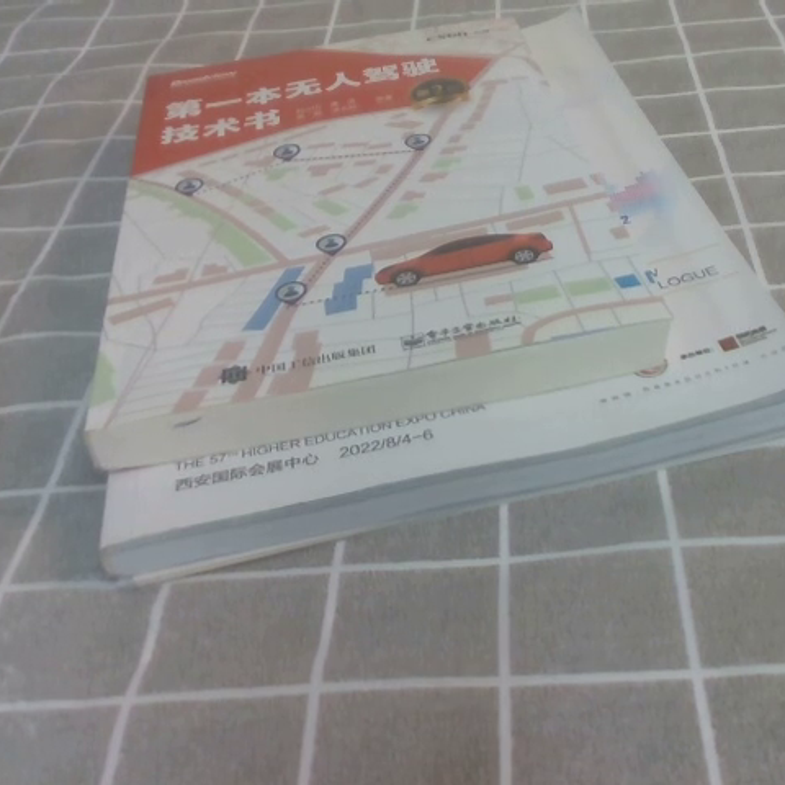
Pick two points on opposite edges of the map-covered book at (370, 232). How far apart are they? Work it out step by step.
True size: about 19.7 cm
Opposite edges: (111, 276), (652, 185)
Size in the image = sqrt((652 - 111)^2 + (276 - 185)^2) = 549 px
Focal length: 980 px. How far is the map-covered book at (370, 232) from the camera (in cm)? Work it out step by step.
Depth = focal length * true size / size in the image = 980 * 19.7 / 549 = 35.2 cm
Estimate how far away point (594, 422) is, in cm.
29.1
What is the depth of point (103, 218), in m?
0.432
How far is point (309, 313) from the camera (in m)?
0.312
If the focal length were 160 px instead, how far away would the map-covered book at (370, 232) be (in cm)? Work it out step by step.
Depth = focal length * true size / size in the image = 160 * 19.7 / 549 = 5.7 cm
